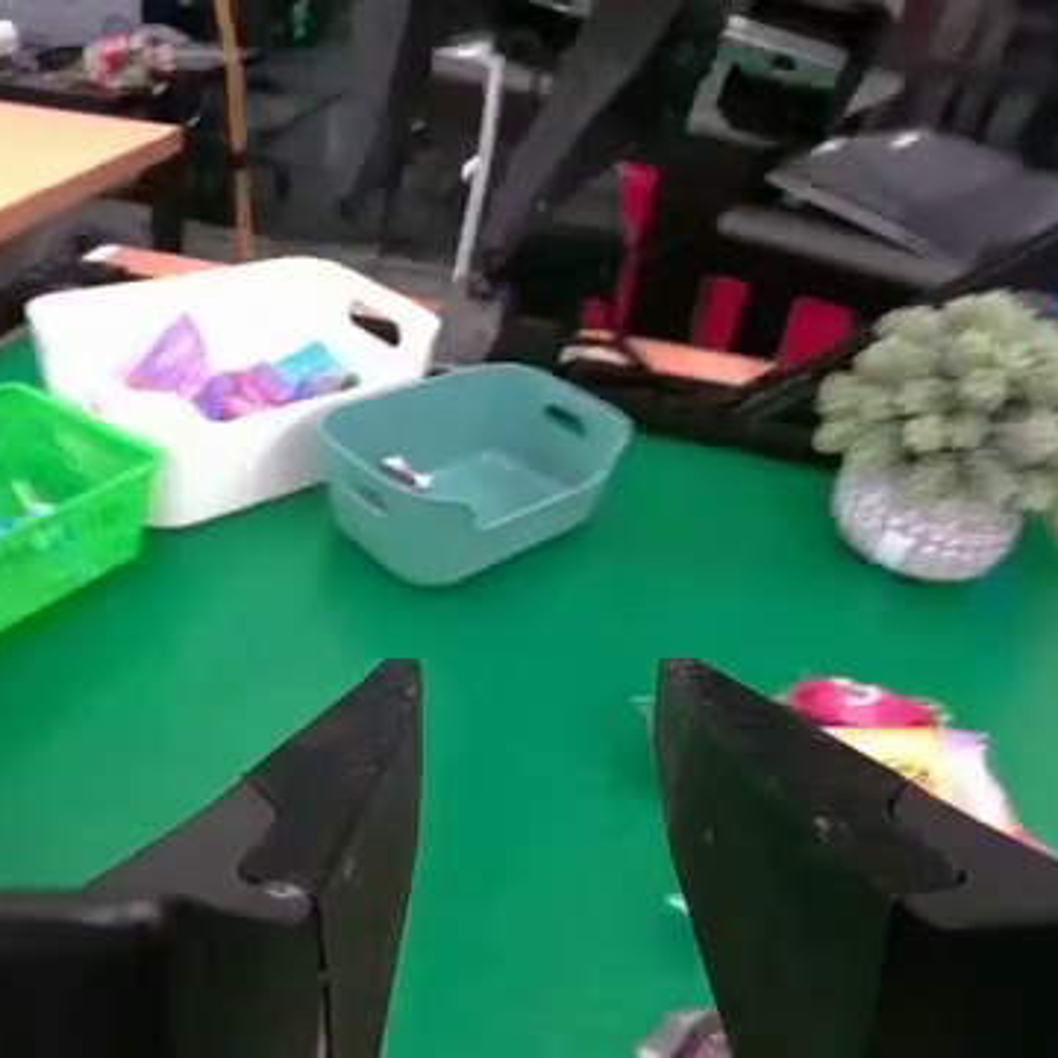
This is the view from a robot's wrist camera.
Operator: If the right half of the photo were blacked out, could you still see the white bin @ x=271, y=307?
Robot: yes
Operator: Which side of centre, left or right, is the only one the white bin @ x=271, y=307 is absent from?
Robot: right
